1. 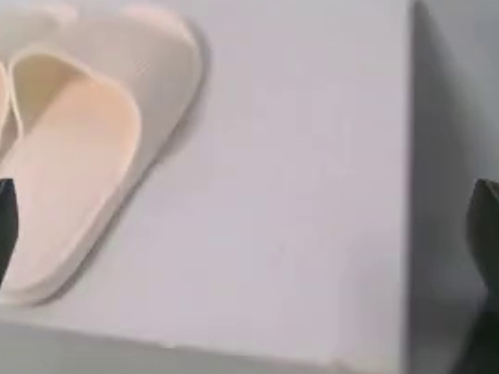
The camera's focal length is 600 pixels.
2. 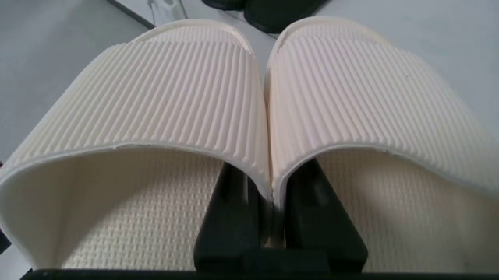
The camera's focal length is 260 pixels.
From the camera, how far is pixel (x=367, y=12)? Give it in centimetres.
33.2
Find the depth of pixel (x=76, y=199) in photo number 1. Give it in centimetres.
38.3
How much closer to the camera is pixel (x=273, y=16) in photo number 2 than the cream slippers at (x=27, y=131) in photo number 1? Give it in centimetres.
7.7
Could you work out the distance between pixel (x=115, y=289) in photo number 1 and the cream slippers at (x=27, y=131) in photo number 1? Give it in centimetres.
14.1
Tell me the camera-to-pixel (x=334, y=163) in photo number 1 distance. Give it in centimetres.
40.2
